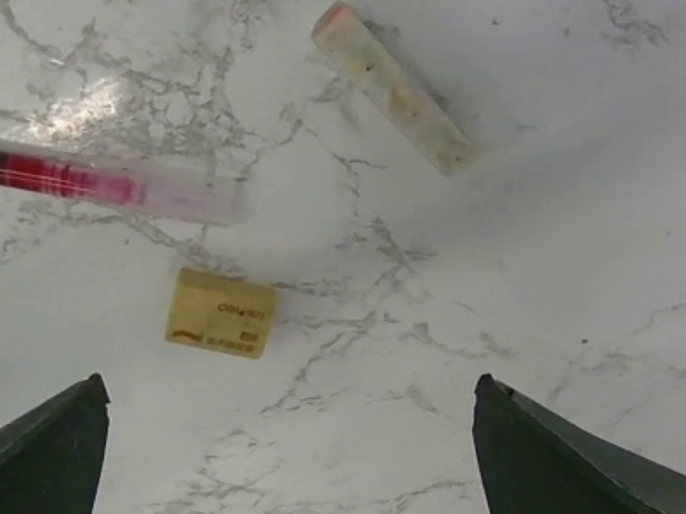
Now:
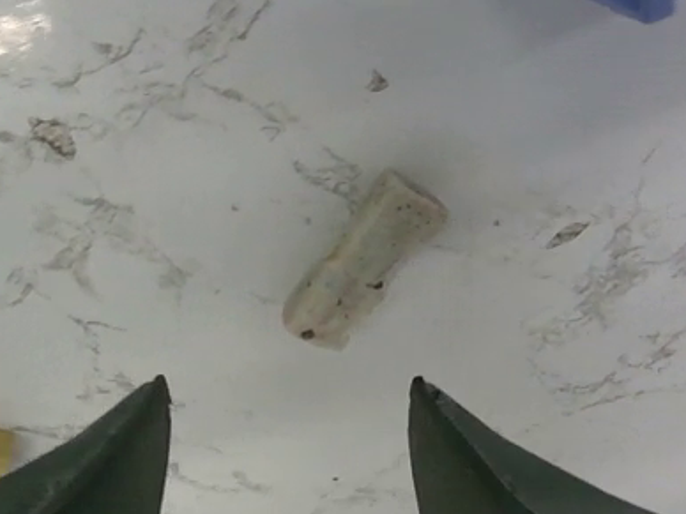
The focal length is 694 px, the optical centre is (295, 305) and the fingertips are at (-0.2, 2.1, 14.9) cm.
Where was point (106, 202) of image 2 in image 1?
[374, 24]
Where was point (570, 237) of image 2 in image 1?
out of view
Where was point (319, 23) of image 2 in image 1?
out of view
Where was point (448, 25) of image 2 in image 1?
out of view
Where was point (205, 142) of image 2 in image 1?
out of view
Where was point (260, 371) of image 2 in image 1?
[511, 212]
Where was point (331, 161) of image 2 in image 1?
out of view
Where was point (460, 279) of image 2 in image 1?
out of view
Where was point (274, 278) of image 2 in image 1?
[531, 99]
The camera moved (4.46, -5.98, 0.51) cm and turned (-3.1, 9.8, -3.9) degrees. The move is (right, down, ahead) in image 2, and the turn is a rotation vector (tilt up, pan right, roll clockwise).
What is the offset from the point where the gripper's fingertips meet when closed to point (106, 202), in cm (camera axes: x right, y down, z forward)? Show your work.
Same point in image 1: (374, 24)
Lens distortion: small
Corrected for the turn = (374, 24) rotated by (3.1, -9.8, 3.9) degrees = (276, -16)
Parallax in y = -16 - 202 = -218 px
Pixels from centre = -16 - 305 = -321 px
Depth = (focal length * move down - pixels from centre * move ahead) / parallax = (694 * (-5.98) - (-321) * 0.51) / (-218) = (-4150.12 - (-163.71)) / (-218) = -3986.41 / (-218) = 18.3 cm
Right of the camera = (x - centre x) * depth / focal length = (106 - 295) * 18.3 / 694 = -5.0 cm
Down from the camera = (y - centre y) * depth / focal length = (202 - 305) * 18.3 / 694 = -2.7 cm
Offset = (right, down, depth) - fingertips = (-5.0, -2.7, 18.3) - (-0.2, 2.1, 14.9) = (-4.8, -4.8, 3.4) cm
Between the fingers? no
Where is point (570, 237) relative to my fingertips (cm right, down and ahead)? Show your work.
Same point in image 1: out of view, so can't triangulate
Depth by eye: about 21.4 cm
Right of the camera = (x - centre x) * depth / focal length = (570 - 295) * 21.4 / 694 = 8.5 cm
Down from the camera = (y - centre y) * depth / focal length = (237 - 305) * 21.4 / 694 = -2.1 cm
Offset = (right, down, depth) - fingertips = (8.5, -2.1, 21.4) - (-0.2, 2.1, 14.9) = (8.7, -4.2, 6.5) cm
Between the fingers? no
